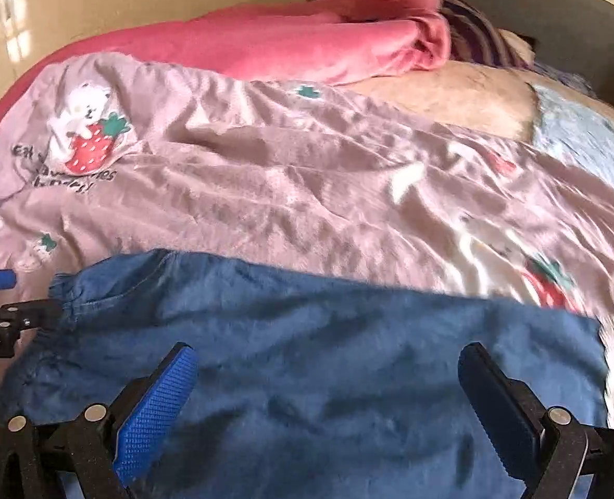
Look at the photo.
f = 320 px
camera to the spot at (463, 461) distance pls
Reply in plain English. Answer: The camera's distance to the spot at (463, 461) comes out to 13.3 centimetres.
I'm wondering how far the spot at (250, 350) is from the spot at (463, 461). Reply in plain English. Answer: Measured in 3D, the distance from the spot at (463, 461) to the spot at (250, 350) is 14.1 centimetres.
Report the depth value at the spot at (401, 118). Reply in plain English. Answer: The camera is separated from the spot at (401, 118) by 42.4 centimetres.
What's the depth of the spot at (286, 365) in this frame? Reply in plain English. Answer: As far as I can tell, the spot at (286, 365) is 17.6 centimetres from the camera.
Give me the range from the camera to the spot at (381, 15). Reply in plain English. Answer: In camera coordinates, the spot at (381, 15) has a depth of 79.5 centimetres.
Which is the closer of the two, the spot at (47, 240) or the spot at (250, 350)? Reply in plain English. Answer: When the spot at (47, 240) and the spot at (250, 350) are compared by distance to the camera, the closer is the spot at (250, 350).
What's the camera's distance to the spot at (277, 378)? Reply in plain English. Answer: Looking through the camera, the spot at (277, 378) is about 17.1 centimetres away.
